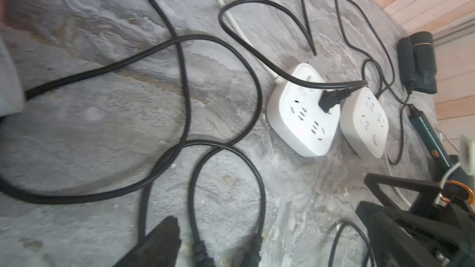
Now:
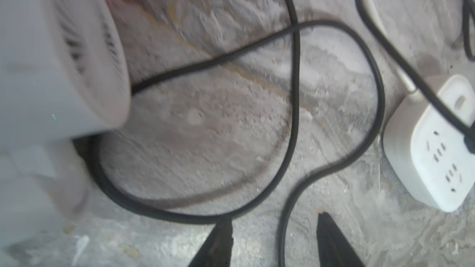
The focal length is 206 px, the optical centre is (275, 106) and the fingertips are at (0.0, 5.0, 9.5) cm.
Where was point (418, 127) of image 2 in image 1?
[282, 98]
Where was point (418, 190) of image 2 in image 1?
[297, 145]
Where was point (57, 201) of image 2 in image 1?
out of view
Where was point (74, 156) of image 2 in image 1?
out of view
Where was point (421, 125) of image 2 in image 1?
[284, 97]
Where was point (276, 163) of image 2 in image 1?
[177, 143]
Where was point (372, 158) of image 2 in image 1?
[262, 131]
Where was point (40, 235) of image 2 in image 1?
out of view
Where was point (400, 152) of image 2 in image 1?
[276, 119]
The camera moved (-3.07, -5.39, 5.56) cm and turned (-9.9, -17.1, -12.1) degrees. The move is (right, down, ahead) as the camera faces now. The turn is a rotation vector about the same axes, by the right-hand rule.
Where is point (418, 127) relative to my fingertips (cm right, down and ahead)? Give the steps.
Match in image 1: (282, 98)
Lens distortion: small
Corrected for the turn = (282, 98) rotated by (9.9, 17.1, 12.1) degrees = (352, 69)
Disparity in x = 352 - 418 = -66 px
Pixels from centre = 352 - 275 = 77 px
Depth = (focal length * move right - pixels from centre * move ahead) / disparity = (206 * (-3.07) - 77 * 5.56) / (-66) = (-632.42 - 428.12) / (-66) = -1060.54 / (-66) = 16.1 cm
Right of the camera = (x - centre x) * depth / focal length = (418 - 275) * 16.1 / 206 = 11.2 cm
Down from the camera = (y - centre y) * depth / focal length = (127 - 106) * 16.1 / 206 = 1.6 cm
From the fingertips = (right, down, depth) - fingertips = (11.2, 1.6, 16.1) - (0.0, 5.0, 9.5) = (11.2, -3.4, 6.6) cm
Between the fingers? no
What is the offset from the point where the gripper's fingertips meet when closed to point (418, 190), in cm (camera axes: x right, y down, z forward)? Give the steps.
Match in image 1: (297, 145)
Lens distortion: small
Corrected for the turn = (297, 145) rotated by (9.9, 17.1, 12.1) degrees = (356, 121)
Disparity in y = 121 - 190 = -69 px
Pixels from centre = 121 - 106 = 15 px
Depth = (focal length * move down - pixels from centre * move ahead) / disparity = (206 * (-5.39) - 15 * 5.56) / (-69) = (-1110.34 - 83.4) / (-69) = -1193.74 / (-69) = 17.3 cm
Right of the camera ≈ 12.1 cm
Down from the camera ≈ 6.6 cm
From the fingertips = (right, down, depth) - fingertips = (12.1, 6.6, 17.3) - (0.0, 5.0, 9.5) = (12.1, 1.6, 7.8) cm
Between the fingers? no
